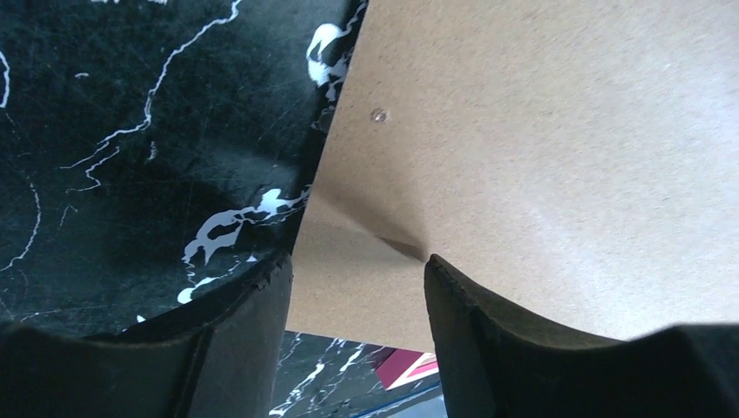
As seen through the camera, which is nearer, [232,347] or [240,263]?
[232,347]

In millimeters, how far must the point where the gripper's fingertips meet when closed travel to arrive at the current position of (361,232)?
11

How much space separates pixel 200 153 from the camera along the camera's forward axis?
107 mm

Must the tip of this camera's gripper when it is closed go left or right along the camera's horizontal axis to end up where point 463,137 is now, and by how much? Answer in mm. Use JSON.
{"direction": "right", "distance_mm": 37}

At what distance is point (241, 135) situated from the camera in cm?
11.0

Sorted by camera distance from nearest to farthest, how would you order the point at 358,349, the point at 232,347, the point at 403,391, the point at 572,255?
1. the point at 232,347
2. the point at 572,255
3. the point at 358,349
4. the point at 403,391

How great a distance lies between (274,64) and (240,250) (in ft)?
0.240

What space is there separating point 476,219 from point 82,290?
0.471ft

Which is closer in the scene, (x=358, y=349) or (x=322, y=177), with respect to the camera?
(x=322, y=177)

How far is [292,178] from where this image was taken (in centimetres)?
13.2

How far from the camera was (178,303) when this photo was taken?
0.484 ft

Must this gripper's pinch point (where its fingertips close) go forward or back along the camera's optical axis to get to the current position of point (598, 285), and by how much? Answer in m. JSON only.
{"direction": "forward", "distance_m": 0.046}

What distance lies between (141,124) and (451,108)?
0.296 feet

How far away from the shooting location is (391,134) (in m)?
0.127

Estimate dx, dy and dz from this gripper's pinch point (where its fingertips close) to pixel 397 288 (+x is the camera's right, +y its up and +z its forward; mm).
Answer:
(19, -18, 28)

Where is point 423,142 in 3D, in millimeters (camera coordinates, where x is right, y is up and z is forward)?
(21, 24, 130)

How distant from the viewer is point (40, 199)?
0.307 feet

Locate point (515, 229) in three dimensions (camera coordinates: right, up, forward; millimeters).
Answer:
(66, -7, 163)

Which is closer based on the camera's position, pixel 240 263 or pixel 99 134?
pixel 99 134

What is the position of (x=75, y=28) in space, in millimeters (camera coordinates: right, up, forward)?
(-57, 37, 74)

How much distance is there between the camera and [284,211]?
0.141 m

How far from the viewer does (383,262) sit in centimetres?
16.6

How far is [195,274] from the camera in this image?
14.1 cm

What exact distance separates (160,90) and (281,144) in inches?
1.49

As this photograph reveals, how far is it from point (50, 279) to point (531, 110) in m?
0.161

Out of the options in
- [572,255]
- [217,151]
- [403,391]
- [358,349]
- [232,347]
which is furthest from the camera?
[403,391]
